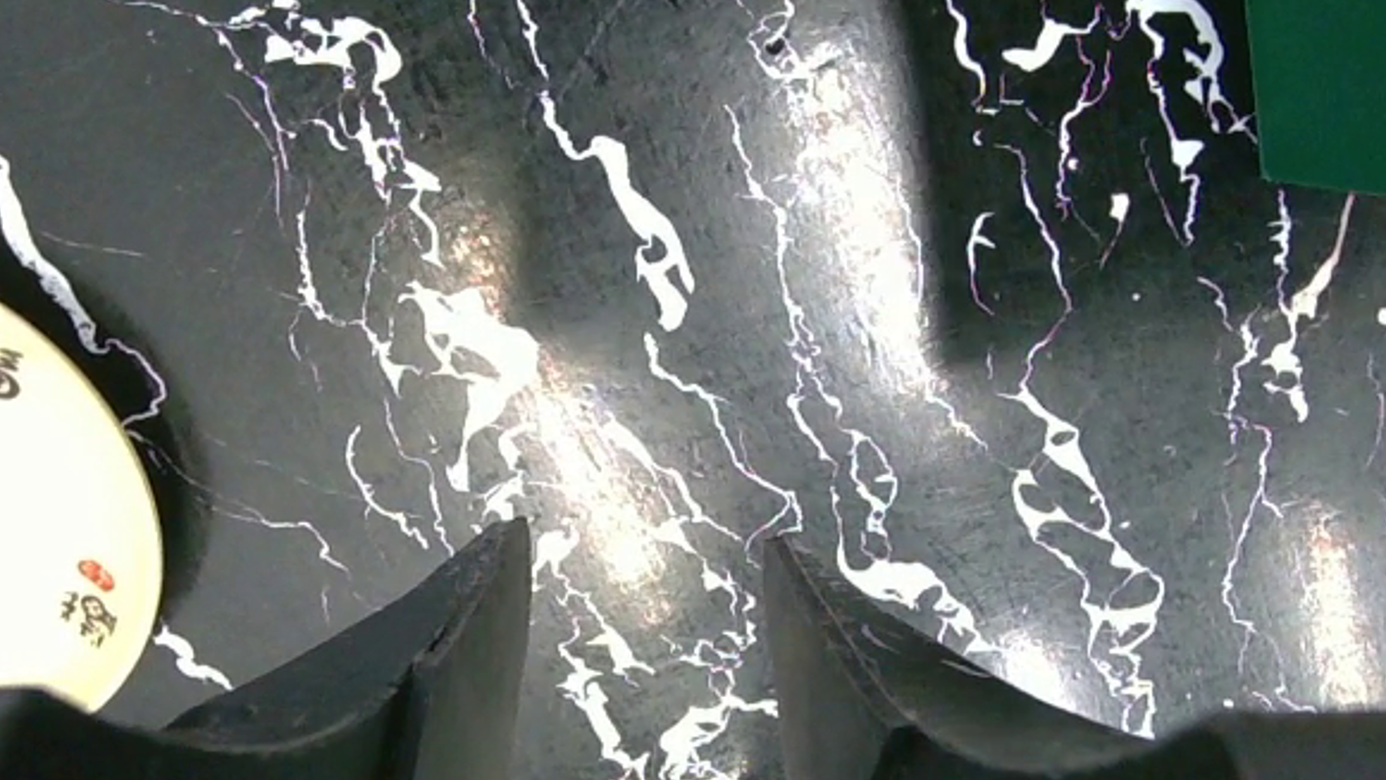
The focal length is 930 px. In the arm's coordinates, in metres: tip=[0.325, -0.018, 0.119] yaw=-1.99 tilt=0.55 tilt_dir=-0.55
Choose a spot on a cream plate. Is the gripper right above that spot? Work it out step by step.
Cream plate: pixel (27, 514)
Spot straight below the gripper: (625, 370)
Gap right in the picture ≈ -0.163 m
Gap up in the picture ≈ -0.038 m
Picture right, in the arm's axes = (cos(yaw), sin(yaw)) = (cos(-1.99), sin(-1.99)) = (-0.407, -0.913)
Picture up, in the arm's axes = (-sin(yaw), cos(yaw)) = (0.913, -0.407)
Move = gap right · picture right + gap up · picture up = -0.163 · (-0.407, -0.913) + (-0.038) · (0.913, -0.407) = (0.032, 0.164) m
New position = tip + move = (0.325, -0.018) + (0.032, 0.164) = (0.357, 0.146) m
Distance to move = √(0.032² + 0.164²) = 0.167 m
Lined up (within 0.02 m)? 0.167 ≥ 0.02, so no
